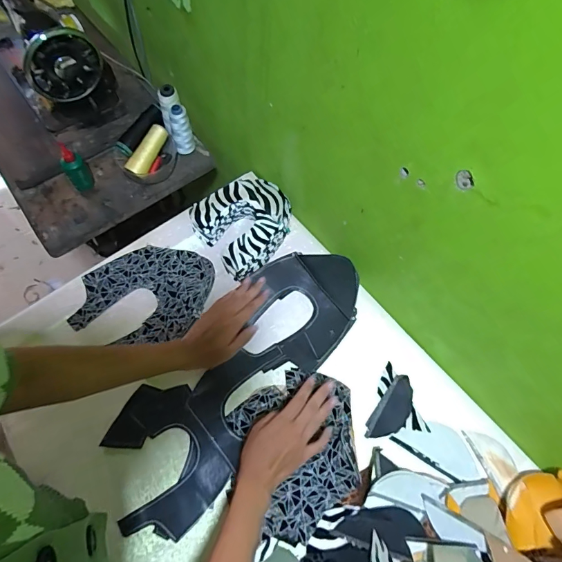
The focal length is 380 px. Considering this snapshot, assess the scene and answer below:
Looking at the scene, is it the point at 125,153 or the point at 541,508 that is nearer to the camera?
the point at 541,508

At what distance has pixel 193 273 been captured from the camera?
66.0 centimetres

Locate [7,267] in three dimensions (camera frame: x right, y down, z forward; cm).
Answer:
(-103.8, -5.4, 139.5)

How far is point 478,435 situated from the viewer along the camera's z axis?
0.63 meters

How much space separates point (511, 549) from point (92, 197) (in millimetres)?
864

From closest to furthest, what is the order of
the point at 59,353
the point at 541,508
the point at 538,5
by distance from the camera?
the point at 538,5
the point at 59,353
the point at 541,508

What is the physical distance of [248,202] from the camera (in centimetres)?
69.6

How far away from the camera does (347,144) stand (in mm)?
523

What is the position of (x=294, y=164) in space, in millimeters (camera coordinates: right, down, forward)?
(22, -210, 673)

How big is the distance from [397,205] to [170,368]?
372 millimetres

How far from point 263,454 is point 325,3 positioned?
1.761ft

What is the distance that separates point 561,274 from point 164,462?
0.56 meters

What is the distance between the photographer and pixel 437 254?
513 mm

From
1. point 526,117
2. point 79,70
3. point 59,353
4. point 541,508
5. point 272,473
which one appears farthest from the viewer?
point 79,70

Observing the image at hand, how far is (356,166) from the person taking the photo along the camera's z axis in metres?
0.54

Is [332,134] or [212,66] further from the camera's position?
[212,66]

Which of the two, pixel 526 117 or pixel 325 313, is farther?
pixel 325 313

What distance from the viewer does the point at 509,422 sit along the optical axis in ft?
2.03

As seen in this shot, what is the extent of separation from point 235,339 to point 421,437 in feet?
1.06

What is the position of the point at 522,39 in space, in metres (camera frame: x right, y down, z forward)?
(0.174, -0.176, 0.274)

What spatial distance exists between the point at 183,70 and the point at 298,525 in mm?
885

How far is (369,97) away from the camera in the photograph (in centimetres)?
44.0

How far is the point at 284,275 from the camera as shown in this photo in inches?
26.76
